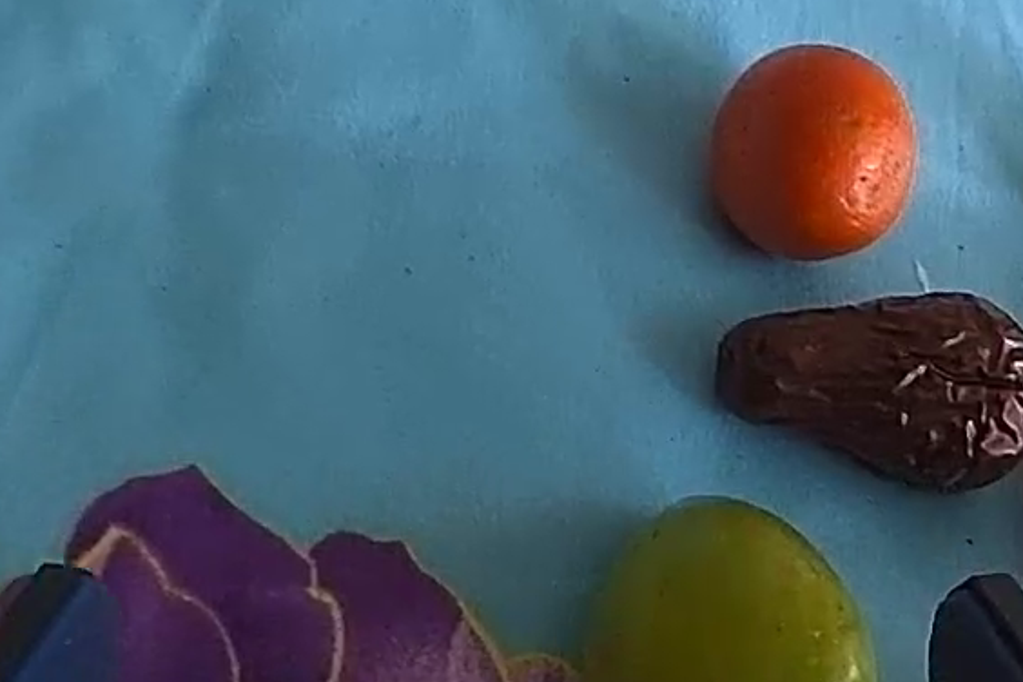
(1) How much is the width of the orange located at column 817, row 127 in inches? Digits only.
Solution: 1.4
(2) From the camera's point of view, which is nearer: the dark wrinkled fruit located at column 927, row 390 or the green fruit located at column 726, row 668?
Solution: green fruit
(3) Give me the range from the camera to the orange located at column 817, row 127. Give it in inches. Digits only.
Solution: 7.2
